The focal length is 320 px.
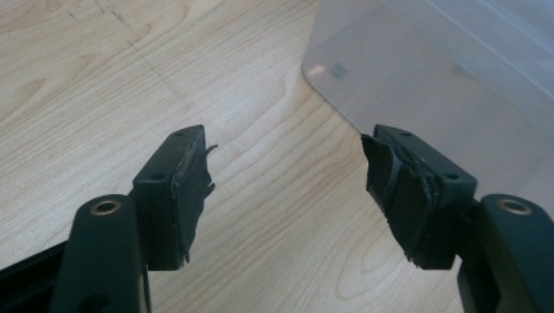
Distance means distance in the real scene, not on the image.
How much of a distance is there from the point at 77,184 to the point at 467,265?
0.190m

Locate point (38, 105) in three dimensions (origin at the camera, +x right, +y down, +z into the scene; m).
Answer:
(-0.151, -0.033, 0.192)

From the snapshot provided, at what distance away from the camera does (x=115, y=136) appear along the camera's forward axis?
0.191m

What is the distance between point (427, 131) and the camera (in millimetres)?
175

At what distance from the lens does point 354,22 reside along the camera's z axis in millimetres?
167

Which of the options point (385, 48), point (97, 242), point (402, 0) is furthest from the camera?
point (385, 48)

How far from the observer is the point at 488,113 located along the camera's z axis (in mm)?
141

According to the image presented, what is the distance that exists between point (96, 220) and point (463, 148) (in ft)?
0.548

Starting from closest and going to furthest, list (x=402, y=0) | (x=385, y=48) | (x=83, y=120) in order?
(x=402, y=0)
(x=385, y=48)
(x=83, y=120)

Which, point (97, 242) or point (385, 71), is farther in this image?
point (385, 71)

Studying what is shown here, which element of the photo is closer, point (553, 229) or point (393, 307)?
point (553, 229)

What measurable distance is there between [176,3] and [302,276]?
21.8cm

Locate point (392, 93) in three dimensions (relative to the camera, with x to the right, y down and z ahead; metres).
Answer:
(0.064, -0.035, 0.176)

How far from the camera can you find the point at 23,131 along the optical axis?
184 mm

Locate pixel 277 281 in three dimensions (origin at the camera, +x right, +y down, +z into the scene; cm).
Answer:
(0.0, 6.9, 17.2)

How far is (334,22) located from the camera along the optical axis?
0.589 feet

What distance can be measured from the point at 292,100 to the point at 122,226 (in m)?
0.171

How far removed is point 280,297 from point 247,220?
0.148ft

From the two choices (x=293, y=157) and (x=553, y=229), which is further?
(x=293, y=157)

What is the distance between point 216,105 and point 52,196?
0.362 feet

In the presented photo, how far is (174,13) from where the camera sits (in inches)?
9.33

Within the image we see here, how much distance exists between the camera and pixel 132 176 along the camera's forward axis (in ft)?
0.602

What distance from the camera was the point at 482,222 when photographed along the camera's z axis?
71 millimetres
